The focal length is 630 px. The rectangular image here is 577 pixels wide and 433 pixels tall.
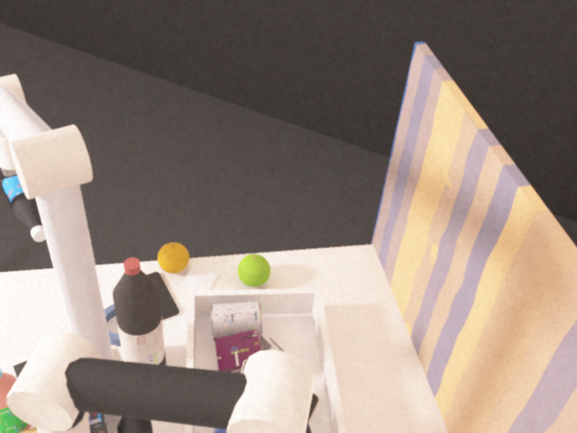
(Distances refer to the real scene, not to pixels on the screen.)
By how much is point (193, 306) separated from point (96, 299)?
0.439 metres

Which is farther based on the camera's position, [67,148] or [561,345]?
[561,345]

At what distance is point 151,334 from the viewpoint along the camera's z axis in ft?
4.002

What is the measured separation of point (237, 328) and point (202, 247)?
64.27 inches

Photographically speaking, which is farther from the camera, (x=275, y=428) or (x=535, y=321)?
(x=535, y=321)

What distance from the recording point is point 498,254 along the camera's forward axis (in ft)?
3.391

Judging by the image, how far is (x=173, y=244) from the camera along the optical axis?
151.8 centimetres

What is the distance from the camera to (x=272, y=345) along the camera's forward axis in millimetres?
1398

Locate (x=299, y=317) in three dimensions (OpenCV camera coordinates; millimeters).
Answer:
(25, 236, 1463)

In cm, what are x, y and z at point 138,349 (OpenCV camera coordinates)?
(-29.9, 26.5, 123.4)

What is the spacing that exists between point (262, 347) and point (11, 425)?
0.528 metres

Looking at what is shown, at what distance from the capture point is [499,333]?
1.048 m

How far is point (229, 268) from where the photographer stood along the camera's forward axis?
1569 millimetres

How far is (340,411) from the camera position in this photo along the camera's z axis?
1.207 m

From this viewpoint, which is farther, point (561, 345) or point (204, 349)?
point (204, 349)

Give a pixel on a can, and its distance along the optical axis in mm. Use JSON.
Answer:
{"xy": [235, 318], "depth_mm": 1352}

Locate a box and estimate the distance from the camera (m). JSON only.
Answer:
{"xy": [236, 349], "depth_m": 1.324}

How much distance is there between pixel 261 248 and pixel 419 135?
1.742 meters

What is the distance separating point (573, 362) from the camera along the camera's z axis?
85.7 centimetres
